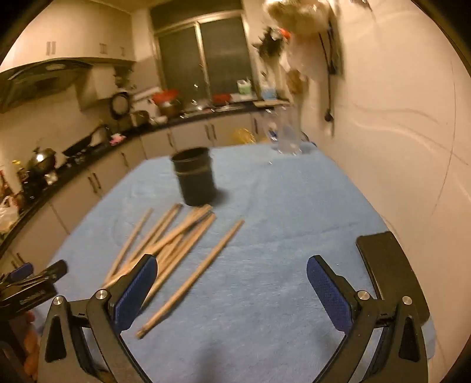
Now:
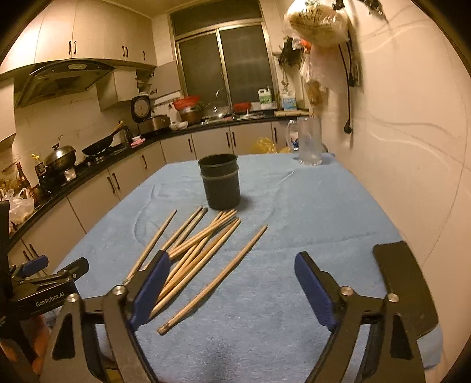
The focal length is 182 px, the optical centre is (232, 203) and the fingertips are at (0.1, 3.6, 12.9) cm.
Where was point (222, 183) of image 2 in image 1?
[197, 177]
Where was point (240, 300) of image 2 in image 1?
[215, 301]
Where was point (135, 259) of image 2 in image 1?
[112, 261]
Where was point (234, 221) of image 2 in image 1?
[209, 216]
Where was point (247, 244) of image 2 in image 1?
[222, 241]
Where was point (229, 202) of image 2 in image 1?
[203, 197]
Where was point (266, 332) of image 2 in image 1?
[243, 334]
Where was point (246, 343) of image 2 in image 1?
[224, 345]
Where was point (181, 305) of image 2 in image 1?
[157, 307]
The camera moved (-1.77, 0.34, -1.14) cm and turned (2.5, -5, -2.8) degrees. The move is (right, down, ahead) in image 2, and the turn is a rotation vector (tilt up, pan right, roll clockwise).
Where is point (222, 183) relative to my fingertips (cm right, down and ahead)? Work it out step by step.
Same point in image 1: (197, 177)
Lens distortion: small
With the camera's turn undone = (197, 177) rotated by (-2.5, 5, 2.8) degrees = (214, 184)
Disparity in x = 214 - 222 = -8 px, too small to triangulate
Depth by eye ~ 34.5 cm
Right of the camera = (x - centre x) * depth / focal length = (222 - 232) * 34.5 / 182 = -1.9 cm
Down from the camera = (y - centre y) * depth / focal length = (183 - 203) * 34.5 / 182 = -3.8 cm
Offset = (right, down, depth) - fingertips = (-1.9, -3.8, 34.5) - (0.1, 3.6, 12.9) = (-2.0, -7.4, 21.6) cm
Between the fingers? no
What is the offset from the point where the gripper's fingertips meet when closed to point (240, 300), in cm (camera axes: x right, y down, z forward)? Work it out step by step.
Same point in image 1: (215, 301)
Lens distortion: too large to triangulate
Depth by eye ~ 19.1 cm
Right of the camera ~ 0.9 cm
Down from the camera ~ 11.4 cm
Offset = (right, down, depth) - fingertips = (0.9, 11.4, 19.1) - (0.1, 3.6, 12.9) = (0.8, 7.8, 6.2) cm
Between the fingers? no
